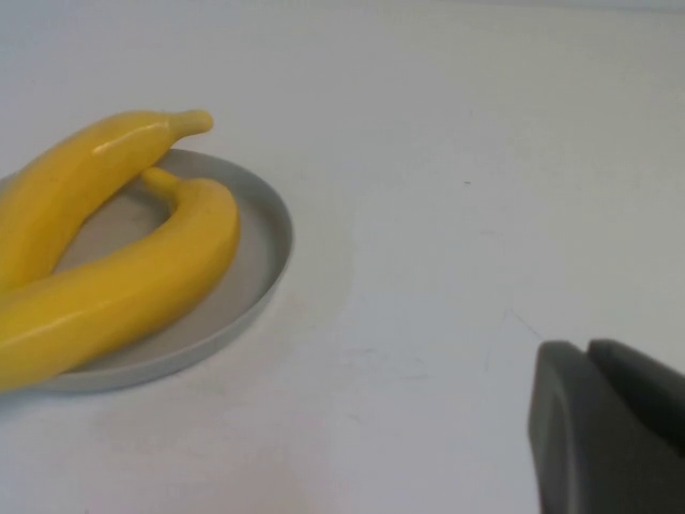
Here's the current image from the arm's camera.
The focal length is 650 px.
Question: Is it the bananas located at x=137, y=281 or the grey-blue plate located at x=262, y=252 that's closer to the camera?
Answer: the bananas

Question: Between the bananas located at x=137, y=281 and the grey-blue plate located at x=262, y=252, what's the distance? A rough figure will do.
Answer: 0.09 metres

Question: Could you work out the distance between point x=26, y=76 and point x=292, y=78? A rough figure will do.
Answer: 0.22 metres

